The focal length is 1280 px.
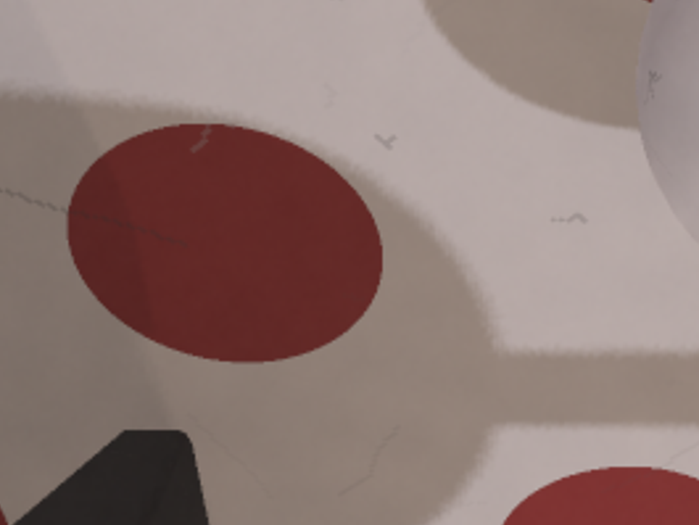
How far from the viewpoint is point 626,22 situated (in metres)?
0.089

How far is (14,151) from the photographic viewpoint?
103mm

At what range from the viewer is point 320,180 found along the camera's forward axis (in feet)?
0.335

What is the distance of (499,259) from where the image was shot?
0.105 m

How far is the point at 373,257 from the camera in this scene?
0.350 feet

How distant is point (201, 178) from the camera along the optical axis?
0.103 meters
